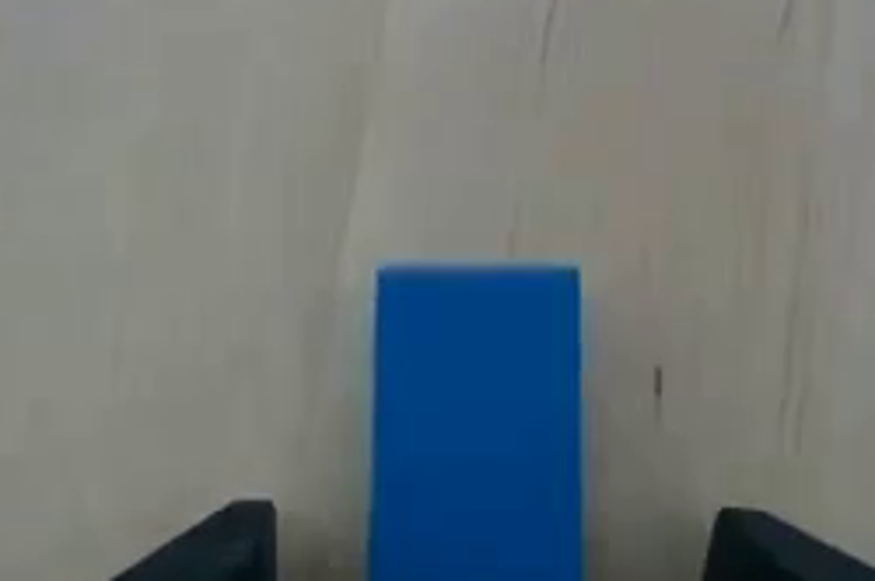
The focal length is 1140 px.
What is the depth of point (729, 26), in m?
0.12
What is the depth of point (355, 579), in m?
0.11
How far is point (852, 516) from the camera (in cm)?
11.1
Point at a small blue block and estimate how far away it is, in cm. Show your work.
Position in the image: (481, 530)
Edges: (369, 530), (582, 530)
Apparent size = 582 - 369 = 213 px
True size ≈ 2.0 cm
Depth = focal length * true size / apparent size = 1140 * 2.0 / 213 = 10.7 cm
